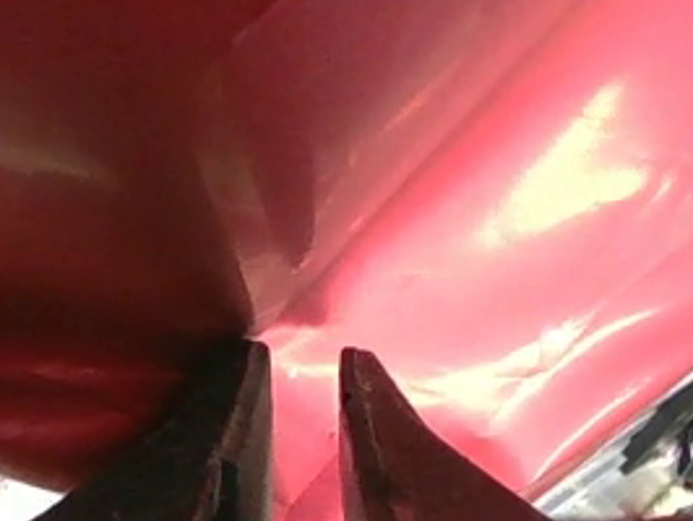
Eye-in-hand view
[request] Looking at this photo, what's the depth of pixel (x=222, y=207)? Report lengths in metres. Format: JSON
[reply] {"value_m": 0.107}
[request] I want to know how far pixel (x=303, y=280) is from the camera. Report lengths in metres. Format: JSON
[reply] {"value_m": 0.136}
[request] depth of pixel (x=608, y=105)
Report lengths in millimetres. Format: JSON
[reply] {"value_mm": 153}
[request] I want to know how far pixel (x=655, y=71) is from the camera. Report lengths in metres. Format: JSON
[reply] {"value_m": 0.154}
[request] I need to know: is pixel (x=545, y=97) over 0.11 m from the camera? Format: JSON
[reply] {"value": true}
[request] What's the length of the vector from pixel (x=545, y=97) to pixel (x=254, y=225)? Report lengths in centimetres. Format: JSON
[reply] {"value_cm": 5.2}
